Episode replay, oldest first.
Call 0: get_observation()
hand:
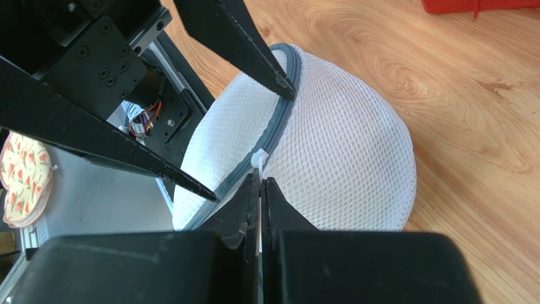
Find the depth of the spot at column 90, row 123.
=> about 106 millimetres
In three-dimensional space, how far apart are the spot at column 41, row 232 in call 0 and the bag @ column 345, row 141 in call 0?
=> about 743 millimetres
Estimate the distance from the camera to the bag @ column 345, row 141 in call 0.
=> about 185 millimetres
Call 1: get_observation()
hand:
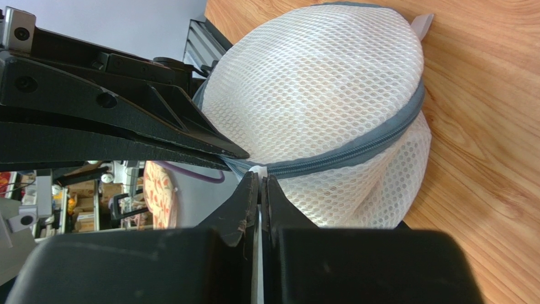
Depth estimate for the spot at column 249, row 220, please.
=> about 90 millimetres
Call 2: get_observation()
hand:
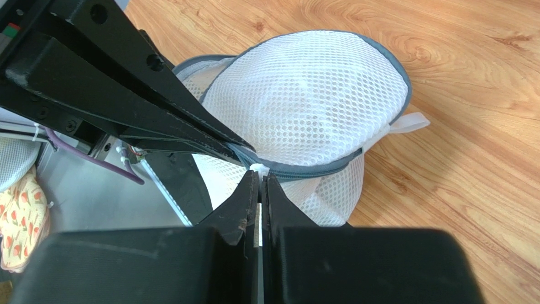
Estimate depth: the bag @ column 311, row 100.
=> about 185 millimetres
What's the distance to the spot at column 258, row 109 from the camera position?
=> about 188 millimetres
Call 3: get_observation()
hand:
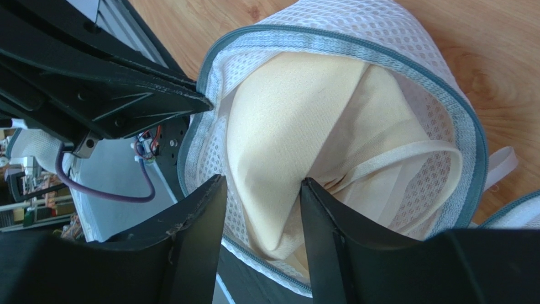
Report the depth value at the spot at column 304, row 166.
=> about 137 millimetres
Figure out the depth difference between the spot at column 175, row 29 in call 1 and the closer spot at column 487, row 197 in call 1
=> about 486 millimetres
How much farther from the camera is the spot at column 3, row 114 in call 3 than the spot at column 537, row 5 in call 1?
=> 33 millimetres
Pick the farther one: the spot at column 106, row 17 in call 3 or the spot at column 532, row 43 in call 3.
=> the spot at column 106, row 17 in call 3
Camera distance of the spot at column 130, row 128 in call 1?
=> about 151 millimetres
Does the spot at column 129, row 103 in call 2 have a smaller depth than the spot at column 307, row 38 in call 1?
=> yep
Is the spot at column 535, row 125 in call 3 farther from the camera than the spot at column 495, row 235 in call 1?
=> nope
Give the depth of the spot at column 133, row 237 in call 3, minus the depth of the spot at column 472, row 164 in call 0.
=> -169 millimetres
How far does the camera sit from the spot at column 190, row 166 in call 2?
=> about 407 millimetres
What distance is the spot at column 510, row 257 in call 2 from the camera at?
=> about 221 millimetres
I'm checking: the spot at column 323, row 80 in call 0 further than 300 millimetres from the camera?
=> nope
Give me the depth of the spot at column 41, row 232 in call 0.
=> about 640 millimetres
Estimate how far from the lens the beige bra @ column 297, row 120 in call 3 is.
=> about 138 millimetres
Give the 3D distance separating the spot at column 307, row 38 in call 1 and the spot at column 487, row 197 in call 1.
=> about 148 millimetres
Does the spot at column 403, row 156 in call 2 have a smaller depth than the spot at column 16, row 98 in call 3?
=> nope
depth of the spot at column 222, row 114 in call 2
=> about 195 millimetres
